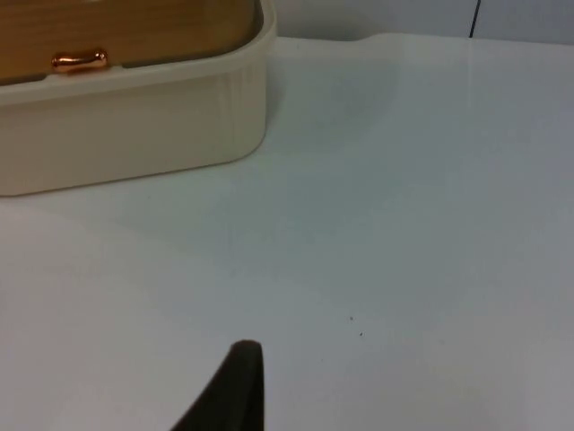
The camera's distance to point column 304, row 123 is greater than its distance to point column 378, row 413 by 22.1cm.
In this image, the depth of point column 210, row 237 is roughly 51.5cm.
Looking through the camera, point column 142, row 416 is about 40.5cm away.
distance from point column 180, row 124 to point column 378, row 413 is roughly 30.8cm
From the lens, point column 180, row 124 is about 51.4cm away.
